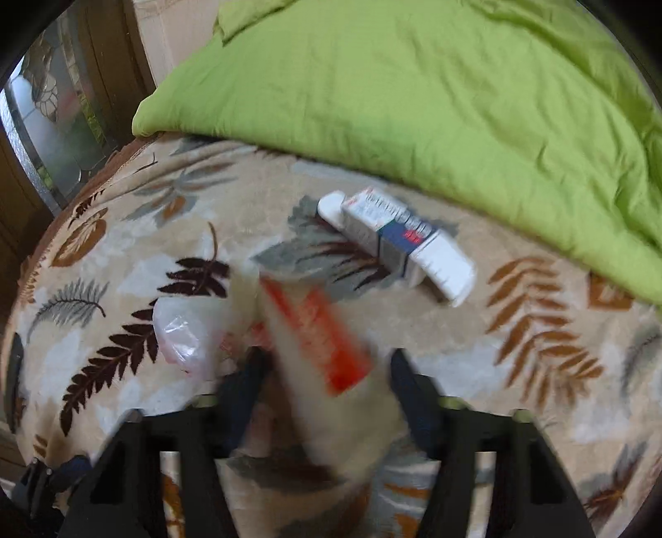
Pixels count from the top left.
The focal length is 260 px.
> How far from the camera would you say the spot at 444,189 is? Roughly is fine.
The spot at 444,189 sits 21cm from the camera.
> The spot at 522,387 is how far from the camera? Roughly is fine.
The range from the camera to the spot at 522,387 is 13cm.
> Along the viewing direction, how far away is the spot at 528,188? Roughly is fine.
From where the picture was taken, the spot at 528,188 is about 18cm away.
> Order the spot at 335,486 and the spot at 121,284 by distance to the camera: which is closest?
Between the spot at 335,486 and the spot at 121,284, the one more in the foreground is the spot at 335,486.
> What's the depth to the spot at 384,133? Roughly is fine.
From the viewpoint of this photo, the spot at 384,133 is 22cm away.
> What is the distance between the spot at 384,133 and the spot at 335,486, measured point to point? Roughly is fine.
The vector from the spot at 384,133 to the spot at 335,486 has a length of 29cm.
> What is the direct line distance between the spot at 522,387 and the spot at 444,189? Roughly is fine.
The distance from the spot at 522,387 to the spot at 444,189 is 19cm.
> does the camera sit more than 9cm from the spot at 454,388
yes
